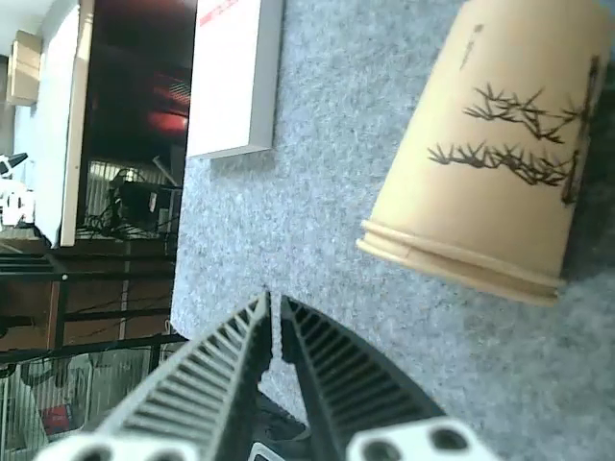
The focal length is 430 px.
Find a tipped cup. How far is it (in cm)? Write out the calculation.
Position in the image: (489, 182)
Opposite edges: (416, 107), (585, 160)
Size in the image = sqrt((585 - 416)^2 + (160 - 107)^2) = 177 px
Physical size: about 5.3 cm
Distance from the camera = focal length * physical size / size in the image = 430 * 5.3 / 177 = 12.9 cm
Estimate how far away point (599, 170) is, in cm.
15.8
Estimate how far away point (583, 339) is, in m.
0.160
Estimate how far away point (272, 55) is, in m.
0.316
